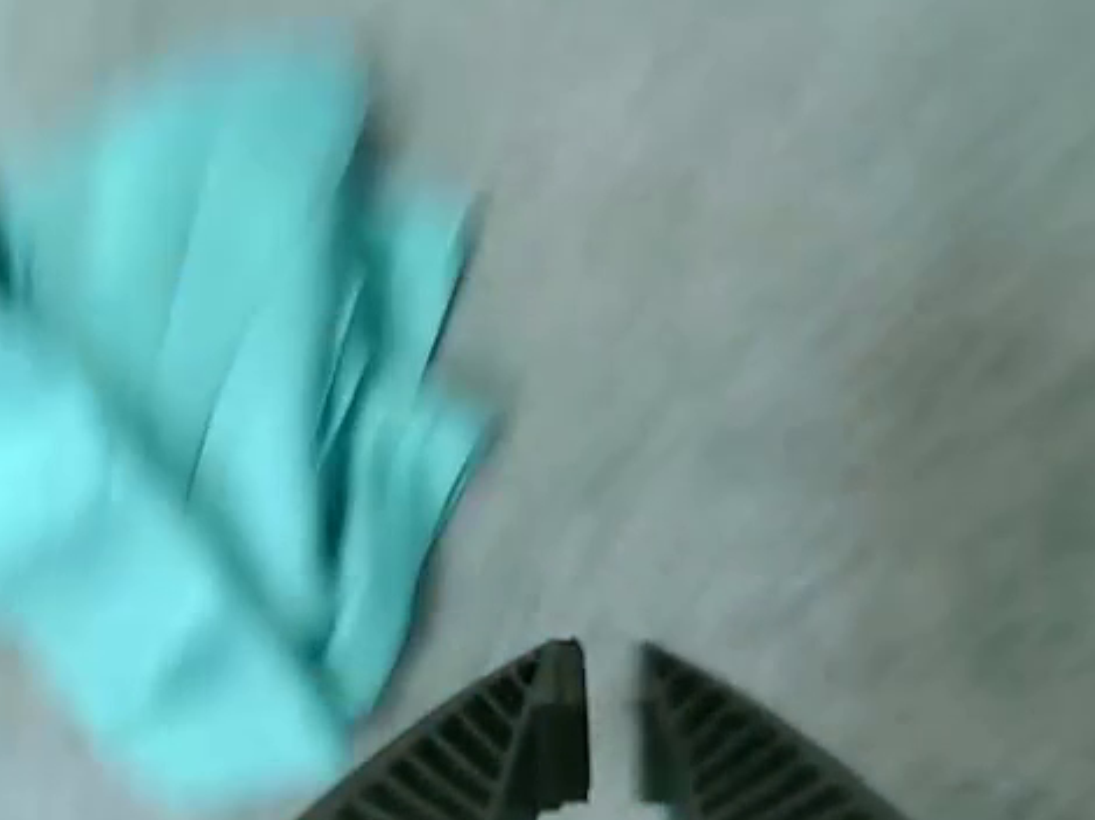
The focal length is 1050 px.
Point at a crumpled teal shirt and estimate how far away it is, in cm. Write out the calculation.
Location: (189, 504)
Edges: (196, 61), (196, 802)
Apparent size = 802 - 61 = 741 px
True size ≈ 19.9 cm
Distance from the camera = focal length × true size / apparent size = 1050 × 19.9 / 741 = 28.2 cm
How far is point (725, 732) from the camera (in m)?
0.12
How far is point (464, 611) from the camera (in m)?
0.28
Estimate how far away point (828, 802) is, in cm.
10.2
